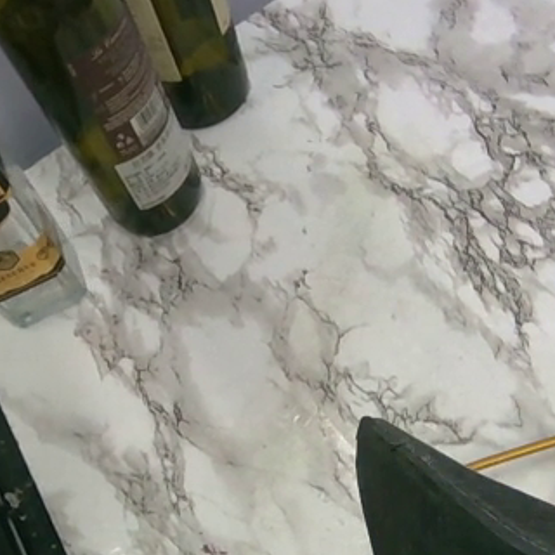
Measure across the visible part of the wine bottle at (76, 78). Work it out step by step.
Actual size ≈ 6.8 cm
Edge pixels: (37, 97), (145, 46)
Apparent size = √((145 - 37)² + (97 - 46)²) = 119 px
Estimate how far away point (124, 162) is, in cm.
42.5
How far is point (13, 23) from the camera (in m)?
0.347
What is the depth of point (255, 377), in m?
0.418
